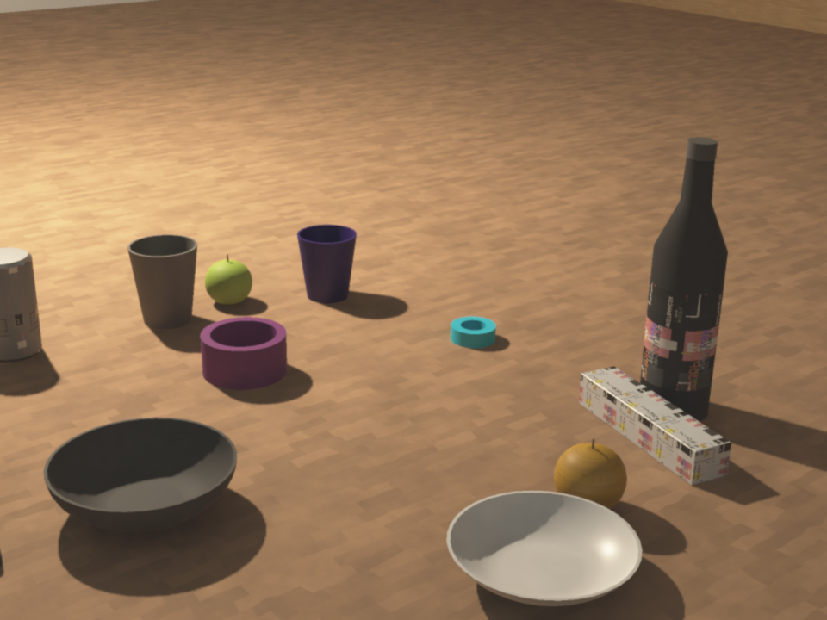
d(the surface at (586,280), the cup at (164,278)): 23 in
the bottle at (687,291) to the box at (656,425) straight line: 6 in
distance from camera to the bottle at (687,291): 47 in
additional distance the cup at (164,278) beyond the surface at (717,461): 12 in
